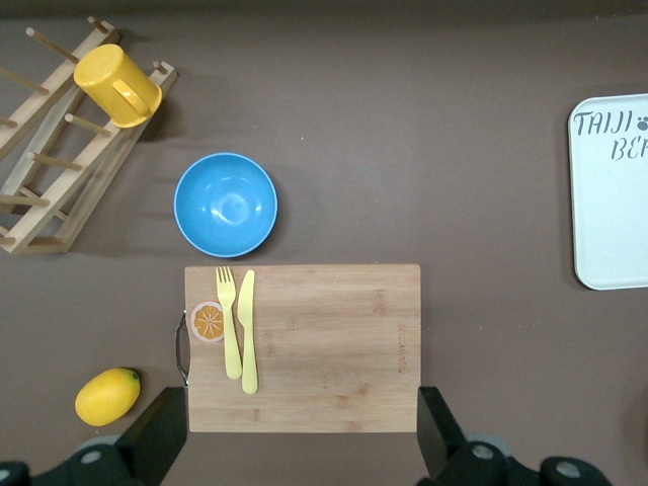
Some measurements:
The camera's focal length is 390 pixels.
which farther the point at (125,78) or the point at (352,21) = point at (352,21)
d(the point at (547,434), the point at (463,135)) (meters) = 0.444
viewer distance to the point at (319,161) (meters) = 0.553
the point at (593,460) distance from the point at (437,353) (meters) = 0.271
camera depth of the point at (547,434) (meters) = 0.557
the point at (593,460) depth (from camera) (meters) = 0.557
estimated depth of the point at (463,135) (meters) = 0.547
